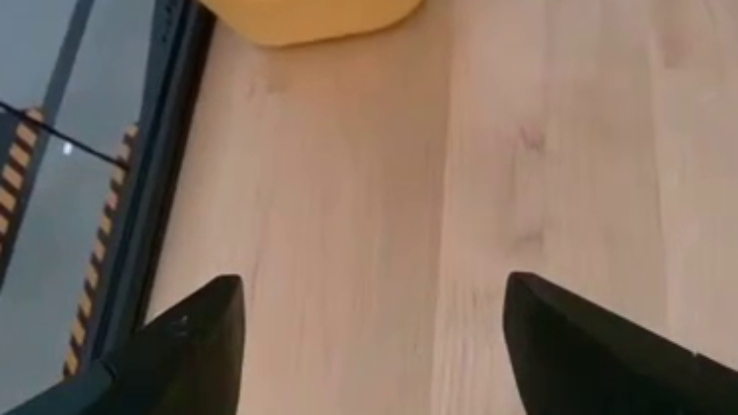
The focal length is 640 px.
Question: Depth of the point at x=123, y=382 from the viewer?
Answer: 6.5 centimeters

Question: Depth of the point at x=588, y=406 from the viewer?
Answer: 8.2 centimeters

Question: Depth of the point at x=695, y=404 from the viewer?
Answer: 6.6 centimeters

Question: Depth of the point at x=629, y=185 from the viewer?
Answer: 28.7 centimeters

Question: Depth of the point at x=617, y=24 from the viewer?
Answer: 31.9 centimeters

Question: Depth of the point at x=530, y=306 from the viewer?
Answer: 9.8 centimeters

